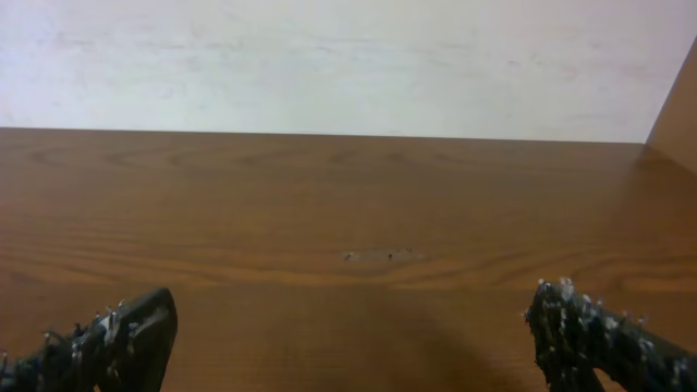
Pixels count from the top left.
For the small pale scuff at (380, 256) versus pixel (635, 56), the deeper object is pixel (635, 56).
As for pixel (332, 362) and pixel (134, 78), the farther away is pixel (134, 78).
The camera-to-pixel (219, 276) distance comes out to 32.8 cm.
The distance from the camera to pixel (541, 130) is 61.1 cm.
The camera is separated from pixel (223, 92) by 57.1 cm.
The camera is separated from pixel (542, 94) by 58.0 cm.
